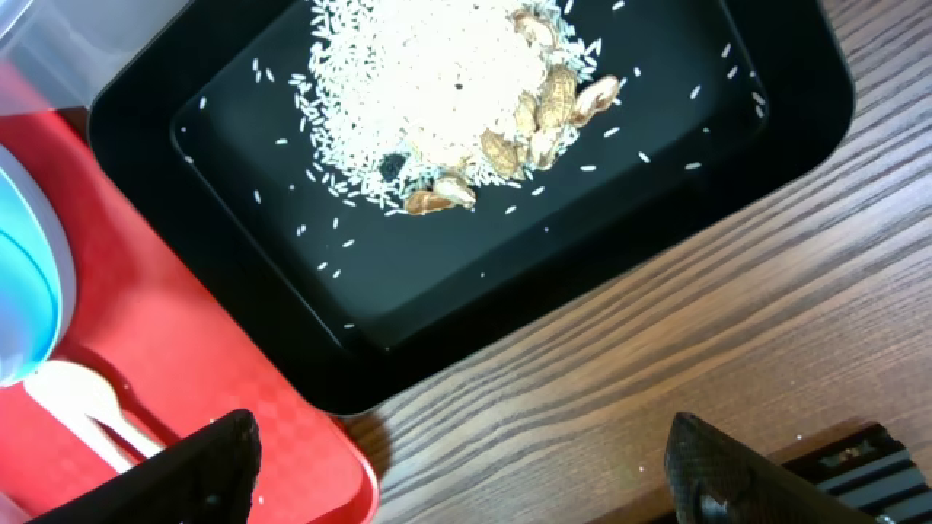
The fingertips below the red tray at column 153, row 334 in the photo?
yes
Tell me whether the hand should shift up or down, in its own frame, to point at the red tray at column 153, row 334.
down
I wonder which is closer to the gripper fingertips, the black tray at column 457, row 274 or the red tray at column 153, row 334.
black tray
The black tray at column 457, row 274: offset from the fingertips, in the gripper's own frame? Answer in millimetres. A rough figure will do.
3 to the left; 39 down; 152 forward
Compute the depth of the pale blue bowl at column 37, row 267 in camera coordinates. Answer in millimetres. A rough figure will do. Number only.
264
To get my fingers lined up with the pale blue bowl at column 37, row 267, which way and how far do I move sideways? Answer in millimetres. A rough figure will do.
240 to the left
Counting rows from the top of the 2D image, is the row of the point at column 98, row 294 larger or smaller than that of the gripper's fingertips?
smaller
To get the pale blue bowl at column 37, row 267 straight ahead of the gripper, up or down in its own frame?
down
